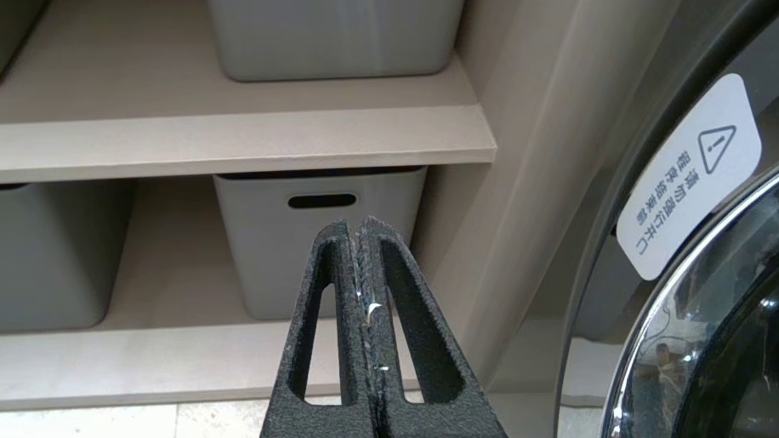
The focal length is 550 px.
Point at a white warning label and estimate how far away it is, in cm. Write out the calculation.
Position in the image: (690, 171)
Edges: (623, 253), (751, 107)
Size in pixels = √((751 − 623)² + (253 − 107)²) = 194 px
True size ≈ 8.4 cm
Distance from the camera = focal length × true size ÷ size in pixels = 550 × 8.4 ÷ 194 = 23.8 cm
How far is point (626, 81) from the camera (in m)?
0.335
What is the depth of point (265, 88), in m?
0.517
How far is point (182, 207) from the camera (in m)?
0.967
